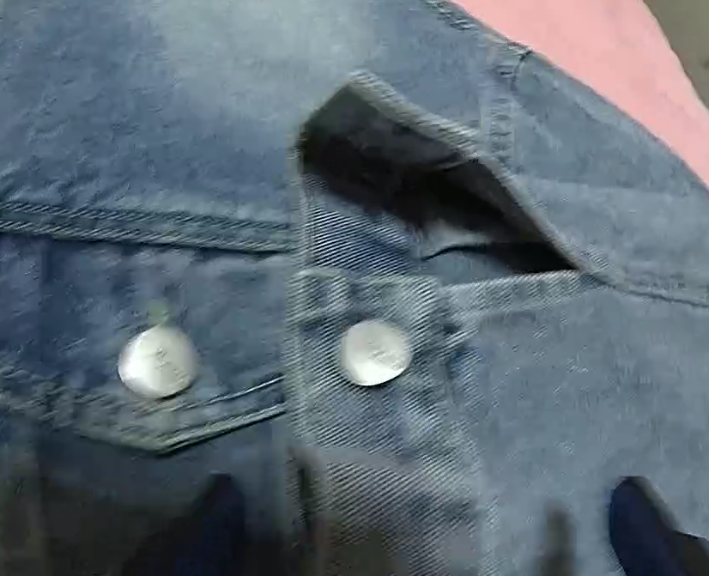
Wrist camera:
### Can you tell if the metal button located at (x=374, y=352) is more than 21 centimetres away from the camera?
No.

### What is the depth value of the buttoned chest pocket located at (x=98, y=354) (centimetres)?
9.7 centimetres.

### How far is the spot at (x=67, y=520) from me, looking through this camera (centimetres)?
8.3 centimetres.

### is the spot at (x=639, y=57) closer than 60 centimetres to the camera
Yes.

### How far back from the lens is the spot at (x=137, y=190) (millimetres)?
117 millimetres.

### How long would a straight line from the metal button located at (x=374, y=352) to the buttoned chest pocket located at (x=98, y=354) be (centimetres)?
6.3 centimetres.

